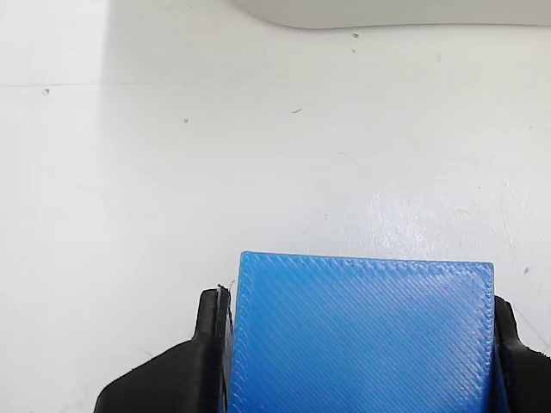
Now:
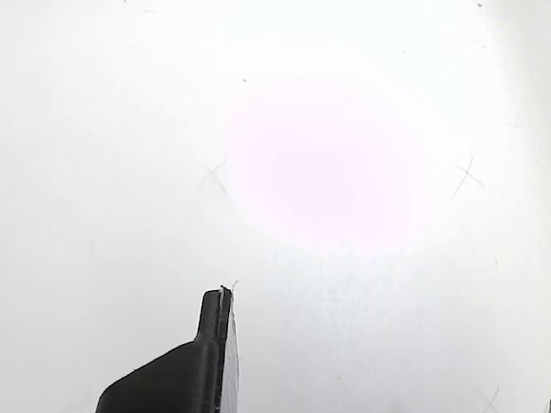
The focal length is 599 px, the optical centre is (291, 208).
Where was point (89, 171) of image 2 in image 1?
out of view
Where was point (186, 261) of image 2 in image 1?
out of view
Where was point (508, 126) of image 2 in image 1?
out of view
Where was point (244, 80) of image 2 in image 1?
out of view
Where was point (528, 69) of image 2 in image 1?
out of view
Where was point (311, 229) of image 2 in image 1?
out of view
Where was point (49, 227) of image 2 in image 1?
out of view
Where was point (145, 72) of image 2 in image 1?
out of view
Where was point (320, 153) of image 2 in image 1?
out of view
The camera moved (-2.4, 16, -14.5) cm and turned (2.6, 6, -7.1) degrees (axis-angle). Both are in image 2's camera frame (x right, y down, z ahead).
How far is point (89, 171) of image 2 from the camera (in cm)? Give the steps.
Same point in image 1: out of view, so can't triangulate
Depth ≈ 27.8 cm
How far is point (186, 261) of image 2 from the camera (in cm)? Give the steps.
Same point in image 1: out of view, so can't triangulate
Depth ≈ 26.6 cm
